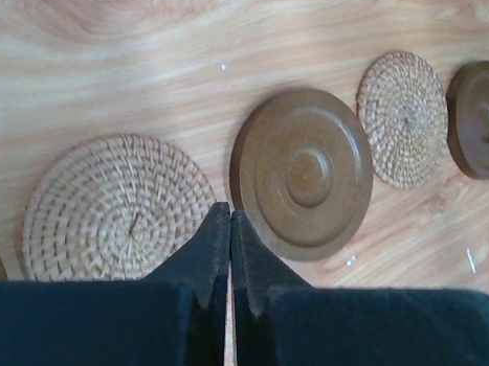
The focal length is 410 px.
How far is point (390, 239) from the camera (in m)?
0.313
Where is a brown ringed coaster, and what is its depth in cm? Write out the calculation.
Pixel: (301, 165)
Edge pixels: (301, 90), (301, 259)
Size in pixels = 259 - 90 = 169 px
Physical size ≈ 10.5 cm
Distance = focal length × physical size / size in pixels = 410 × 10.5 / 169 = 25.5 cm
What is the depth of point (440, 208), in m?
0.347
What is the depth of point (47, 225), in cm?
18.9
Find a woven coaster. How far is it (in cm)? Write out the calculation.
Pixel: (403, 115)
Edge pixels: (386, 55), (424, 182)
Size in pixels = √((424 - 386)² + (182 - 55)²) = 133 px
Physical size ≈ 10.6 cm
Distance = focal length × physical size / size in pixels = 410 × 10.6 / 133 = 32.7 cm
